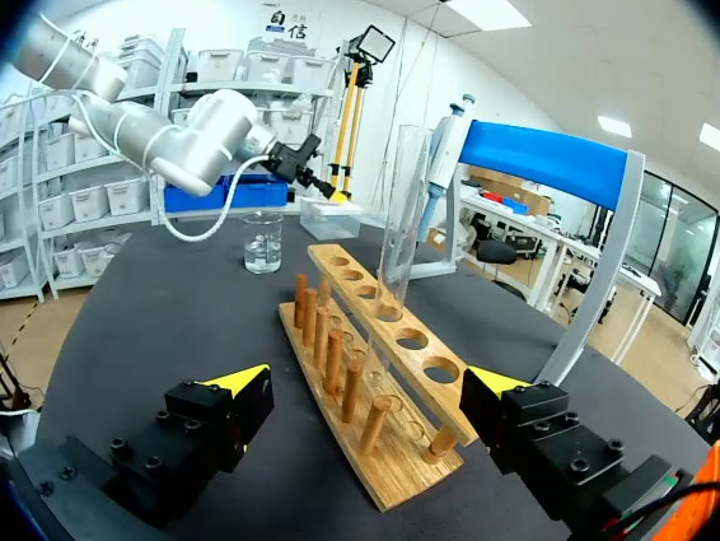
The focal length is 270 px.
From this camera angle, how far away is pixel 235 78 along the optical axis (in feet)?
4.233

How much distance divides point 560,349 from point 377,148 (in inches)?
102.68

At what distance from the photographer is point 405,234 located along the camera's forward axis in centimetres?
15.7

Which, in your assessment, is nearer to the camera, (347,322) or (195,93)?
(347,322)

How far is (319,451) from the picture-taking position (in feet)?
0.534

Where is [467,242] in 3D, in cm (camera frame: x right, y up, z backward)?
(121.0, 32.1, -285.5)

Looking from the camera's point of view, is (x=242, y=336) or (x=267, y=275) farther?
(x=267, y=275)

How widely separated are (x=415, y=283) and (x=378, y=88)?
250.3 centimetres

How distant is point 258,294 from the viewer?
342 millimetres

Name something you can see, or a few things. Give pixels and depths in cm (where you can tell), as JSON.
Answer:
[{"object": "rack", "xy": [360, 360]}, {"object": "tube", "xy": [402, 219], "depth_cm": 15.4}]

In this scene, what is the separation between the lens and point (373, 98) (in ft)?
7.247

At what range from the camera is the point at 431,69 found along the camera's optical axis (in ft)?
7.542

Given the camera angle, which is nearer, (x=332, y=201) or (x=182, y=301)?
(x=182, y=301)

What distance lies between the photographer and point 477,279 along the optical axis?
476mm

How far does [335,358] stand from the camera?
0.182m

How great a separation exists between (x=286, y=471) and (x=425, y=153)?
221 mm

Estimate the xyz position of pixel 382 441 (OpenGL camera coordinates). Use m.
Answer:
(0.015, -0.121, -0.163)

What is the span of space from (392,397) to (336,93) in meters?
1.924
